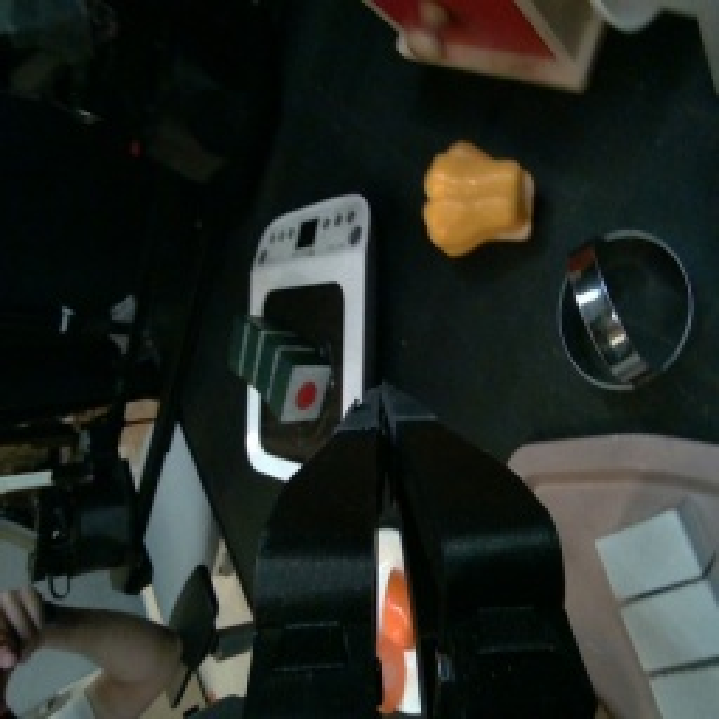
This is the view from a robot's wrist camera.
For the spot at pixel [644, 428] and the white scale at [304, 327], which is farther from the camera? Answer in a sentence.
Given the spot at pixel [644, 428] and the white scale at [304, 327], the farther one from the lens is the white scale at [304, 327].
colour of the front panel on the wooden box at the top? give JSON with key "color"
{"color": "red"}
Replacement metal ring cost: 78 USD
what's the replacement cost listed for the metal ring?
The replacement metal ring is listed at 78 USD.
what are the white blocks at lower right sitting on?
The white blocks are sitting on a pinkish tray or board.
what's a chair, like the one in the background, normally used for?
A chair is normally used for sitting on.
